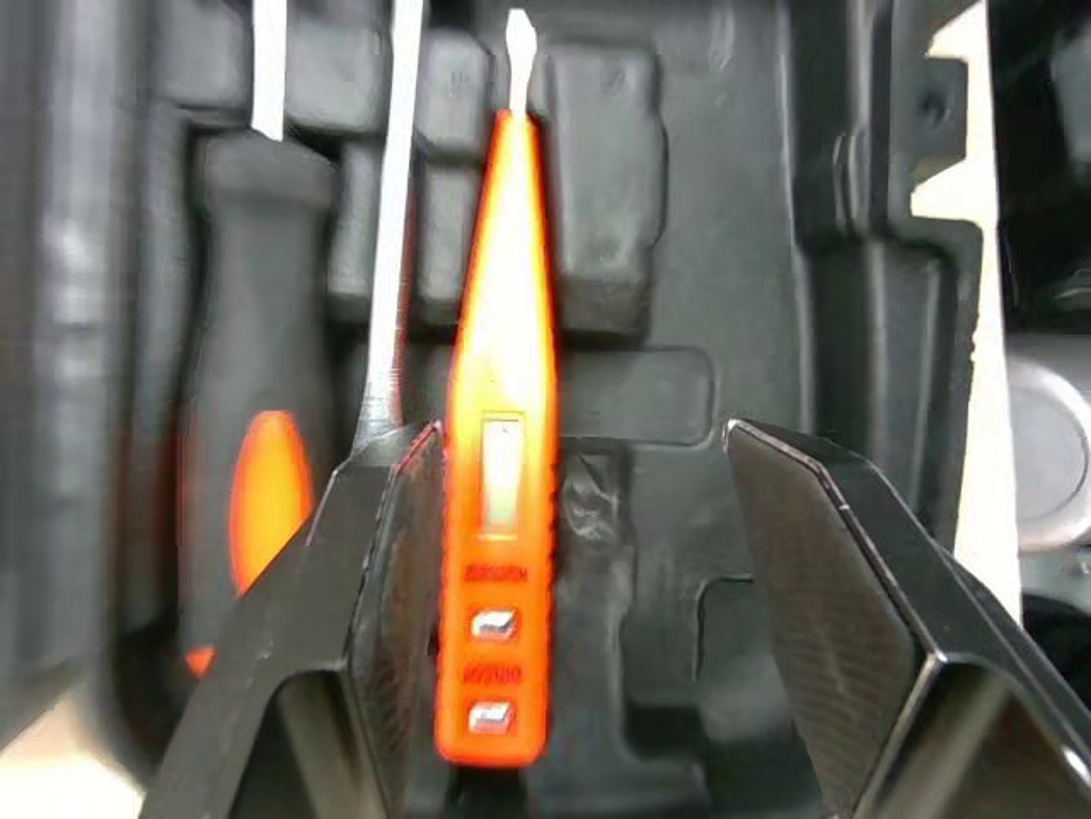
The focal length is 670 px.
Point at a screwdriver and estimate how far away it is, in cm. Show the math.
Location: (502, 396)
Edge pixels: (450, 386), (556, 391)
Apparent span = √((556 − 450)² + (391 − 386)²) = 106 px
True span ≈ 1.8 cm
Depth = focal length × true span / apparent span = 670 × 1.8 / 106 = 11.4 cm
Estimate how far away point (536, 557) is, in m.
0.109
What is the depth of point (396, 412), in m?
0.119
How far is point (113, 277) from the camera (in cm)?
11.6
